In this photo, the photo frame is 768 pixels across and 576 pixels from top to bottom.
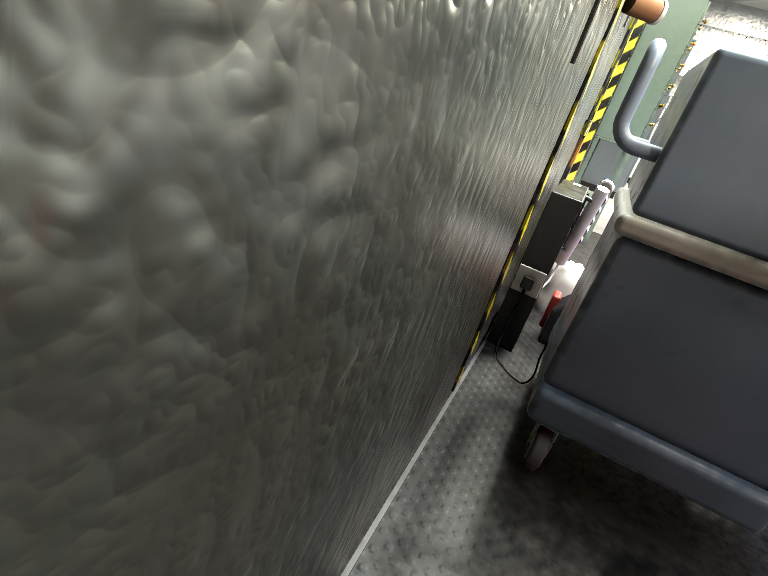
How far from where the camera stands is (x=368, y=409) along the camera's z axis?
44.1 centimetres

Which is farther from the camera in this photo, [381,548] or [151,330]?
[381,548]

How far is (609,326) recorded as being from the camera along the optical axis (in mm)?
908

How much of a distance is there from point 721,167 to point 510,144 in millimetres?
459

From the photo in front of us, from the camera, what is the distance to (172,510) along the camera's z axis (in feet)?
0.653

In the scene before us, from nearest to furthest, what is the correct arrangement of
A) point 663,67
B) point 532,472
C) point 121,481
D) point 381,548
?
point 121,481 → point 381,548 → point 532,472 → point 663,67

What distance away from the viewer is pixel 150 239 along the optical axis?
125 millimetres

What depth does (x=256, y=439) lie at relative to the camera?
0.243 meters

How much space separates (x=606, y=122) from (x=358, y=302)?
9.901 ft

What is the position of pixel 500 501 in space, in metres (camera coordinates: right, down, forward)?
(0.238, 0.437, 0.959)

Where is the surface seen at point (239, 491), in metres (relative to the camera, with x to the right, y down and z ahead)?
(-0.078, 0.110, 0.253)

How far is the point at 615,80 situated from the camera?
2328 millimetres

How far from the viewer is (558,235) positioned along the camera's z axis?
134.2 centimetres

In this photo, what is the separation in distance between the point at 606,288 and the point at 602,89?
0.832 m

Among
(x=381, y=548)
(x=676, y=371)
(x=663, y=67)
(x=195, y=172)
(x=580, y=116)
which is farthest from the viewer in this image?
(x=663, y=67)

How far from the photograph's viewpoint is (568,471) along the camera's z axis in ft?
3.586

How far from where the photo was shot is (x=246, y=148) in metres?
0.143

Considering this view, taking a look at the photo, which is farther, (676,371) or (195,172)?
(676,371)

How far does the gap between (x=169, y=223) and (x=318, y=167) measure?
71mm

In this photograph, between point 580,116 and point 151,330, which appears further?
point 580,116

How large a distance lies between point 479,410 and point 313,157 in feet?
3.682

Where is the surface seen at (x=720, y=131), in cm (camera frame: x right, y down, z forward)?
(53.8, -25.0, 74.9)

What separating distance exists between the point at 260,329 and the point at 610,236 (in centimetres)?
94.8
